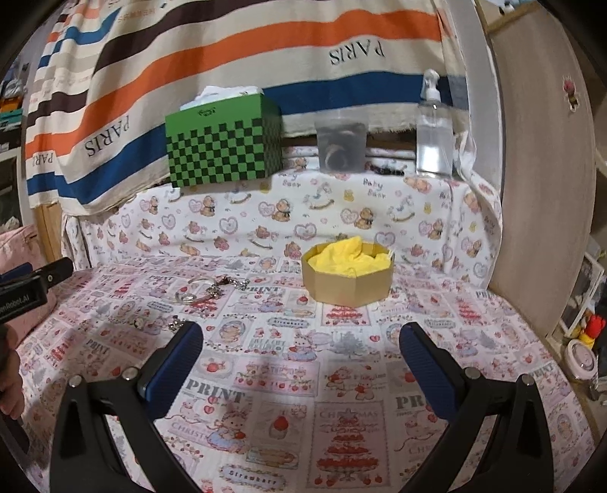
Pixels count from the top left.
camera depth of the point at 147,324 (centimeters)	23.1
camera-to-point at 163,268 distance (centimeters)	37.1
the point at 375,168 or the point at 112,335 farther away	point at 375,168
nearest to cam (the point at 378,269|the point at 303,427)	point at 303,427
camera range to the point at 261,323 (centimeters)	24.3
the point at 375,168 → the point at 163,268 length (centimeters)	42.1
